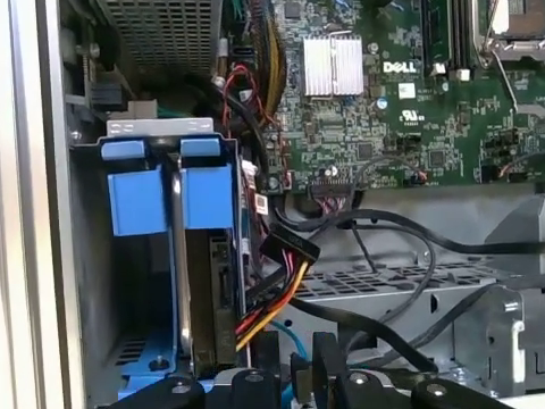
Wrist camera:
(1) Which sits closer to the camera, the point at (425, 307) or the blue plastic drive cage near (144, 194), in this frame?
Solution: the blue plastic drive cage near (144, 194)
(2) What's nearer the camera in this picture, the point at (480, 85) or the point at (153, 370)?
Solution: the point at (153, 370)
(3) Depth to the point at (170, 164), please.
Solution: 19.8 cm
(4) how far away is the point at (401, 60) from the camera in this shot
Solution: 34.6 cm
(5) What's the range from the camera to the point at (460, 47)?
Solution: 34.1 cm
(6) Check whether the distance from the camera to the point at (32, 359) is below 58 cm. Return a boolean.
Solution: true
